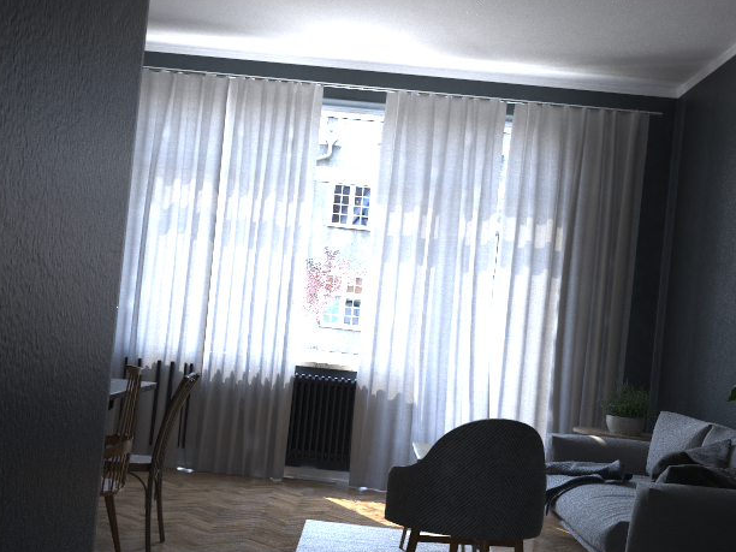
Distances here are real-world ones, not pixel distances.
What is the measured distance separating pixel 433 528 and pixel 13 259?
9.24 ft

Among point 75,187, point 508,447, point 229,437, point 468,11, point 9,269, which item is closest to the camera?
point 9,269

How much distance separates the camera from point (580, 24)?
20.9ft

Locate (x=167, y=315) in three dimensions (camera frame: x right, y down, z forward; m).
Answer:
(-1.41, 0.28, 7.46)

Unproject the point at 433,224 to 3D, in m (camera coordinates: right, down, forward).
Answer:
(0.45, -0.36, 7.41)

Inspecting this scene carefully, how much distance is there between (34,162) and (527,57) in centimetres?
603

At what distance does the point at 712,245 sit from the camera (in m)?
6.53

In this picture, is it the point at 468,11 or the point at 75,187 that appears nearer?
the point at 75,187

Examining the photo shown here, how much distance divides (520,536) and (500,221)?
147 inches

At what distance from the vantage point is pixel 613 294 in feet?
24.2

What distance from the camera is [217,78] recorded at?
24.7 feet

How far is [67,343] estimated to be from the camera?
1.71m

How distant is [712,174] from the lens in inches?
263

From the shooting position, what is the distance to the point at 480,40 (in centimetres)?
686

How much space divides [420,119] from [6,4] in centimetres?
628

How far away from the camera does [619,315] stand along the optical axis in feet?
24.2

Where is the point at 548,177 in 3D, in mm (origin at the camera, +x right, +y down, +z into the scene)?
(1253, -682, 7470)

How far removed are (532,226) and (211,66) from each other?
2560 millimetres

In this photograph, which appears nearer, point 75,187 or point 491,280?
point 75,187

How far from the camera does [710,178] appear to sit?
6725 millimetres

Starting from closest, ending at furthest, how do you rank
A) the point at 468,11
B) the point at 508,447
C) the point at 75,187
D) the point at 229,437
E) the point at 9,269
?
1. the point at 9,269
2. the point at 75,187
3. the point at 508,447
4. the point at 468,11
5. the point at 229,437

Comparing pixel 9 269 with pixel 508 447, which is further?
pixel 508 447

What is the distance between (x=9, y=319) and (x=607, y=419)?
221 inches
